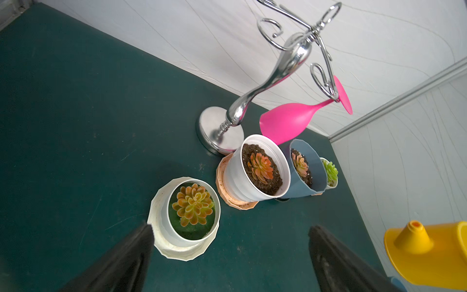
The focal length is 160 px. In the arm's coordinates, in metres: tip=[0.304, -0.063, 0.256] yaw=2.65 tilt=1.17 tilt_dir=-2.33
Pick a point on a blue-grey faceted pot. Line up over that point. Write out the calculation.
Blue-grey faceted pot: pixel (299, 190)
Where the gripper would land: (152, 255)
Offset right in the image ≈ 0.277 m
Offset up in the image ≈ 0.122 m
Image right, in the arm's axes = (cos(yaw), sin(yaw)) = (cos(2.65), sin(2.65)) = (-0.882, 0.472)
Image up, in the arm's axes = (-sin(yaw), cos(yaw)) = (-0.472, -0.882)
Move = offset right * image right + offset up * image up = 0.277 * (-0.882, 0.472) + 0.122 * (-0.472, -0.882) = (-0.302, 0.023) m
Target = tip + move = (0.304, -0.063) + (-0.302, 0.023) = (0.002, -0.040) m
Distance to move = sqrt((-0.302)^2 + 0.023^2) = 0.303 m
Lined up before moving (within 0.02 m)? 0.303 >= 0.02, so no
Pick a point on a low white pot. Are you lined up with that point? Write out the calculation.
Low white pot: pixel (240, 187)
Where the gripper would land: (152, 255)
Offset right in the image ≈ 0.123 m
Offset up in the image ≈ 0.103 m
Image right, in the arm's axes = (cos(yaw), sin(yaw)) = (cos(2.65), sin(2.65)) = (-0.882, 0.472)
Image up, in the arm's axes = (-sin(yaw), cos(yaw)) = (-0.472, -0.882)
Move = offset right * image right + offset up * image up = 0.123 * (-0.882, 0.472) + 0.103 * (-0.472, -0.882) = (-0.157, -0.033) m
Target = tip + move = (0.304, -0.063) + (-0.157, -0.033) = (0.147, -0.096) m
Distance to move = sqrt((-0.157)^2 + (-0.033)^2) = 0.160 m
Lined up (within 0.02 m)? 0.160 >= 0.02, so no
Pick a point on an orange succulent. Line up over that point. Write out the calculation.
Orange succulent: pixel (260, 165)
Where the gripper would land: (152, 255)
Offset right in the image ≈ 0.152 m
Offset up in the image ≈ 0.144 m
Image right, in the arm's axes = (cos(yaw), sin(yaw)) = (cos(2.65), sin(2.65)) = (-0.882, 0.472)
Image up, in the arm's axes = (-sin(yaw), cos(yaw)) = (-0.472, -0.882)
Move = offset right * image right + offset up * image up = 0.152 * (-0.882, 0.472) + 0.144 * (-0.472, -0.882) = (-0.202, -0.055) m
Target = tip + move = (0.304, -0.063) + (-0.202, -0.055) = (0.102, -0.118) m
Distance to move = sqrt((-0.202)^2 + (-0.055)^2) = 0.209 m
Lined up before moving (within 0.02 m)? 0.209 >= 0.02, so no
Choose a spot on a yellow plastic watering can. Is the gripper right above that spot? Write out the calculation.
Yellow plastic watering can: pixel (419, 247)
Where the gripper would land: (152, 255)
Offset right in the image ≈ 0.399 m
Offset up in the image ≈ 0.009 m
Image right, in the arm's axes = (cos(yaw), sin(yaw)) = (cos(2.65), sin(2.65)) = (-0.882, 0.472)
Image up, in the arm's axes = (-sin(yaw), cos(yaw)) = (-0.472, -0.882)
Move = offset right * image right + offset up * image up = 0.399 * (-0.882, 0.472) + 0.009 * (-0.472, -0.882) = (-0.356, 0.180) m
Target = tip + move = (0.304, -0.063) + (-0.356, 0.180) = (-0.052, 0.117) m
Distance to move = sqrt((-0.356)^2 + 0.180^2) = 0.399 m
Lined up (within 0.02 m)? 0.399 >= 0.02, so no
